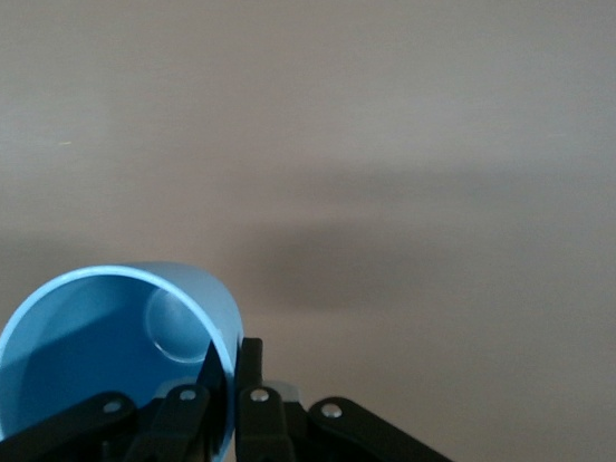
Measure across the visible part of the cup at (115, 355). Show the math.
Actual size: about 7.0 cm
Opposite edges: (0, 339), (233, 372)
Apparent size = sqrt((233 - 0)^2 + (372 - 339)^2) = 235 px
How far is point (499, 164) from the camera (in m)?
0.396
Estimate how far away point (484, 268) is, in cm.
40.7
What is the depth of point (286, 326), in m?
0.388
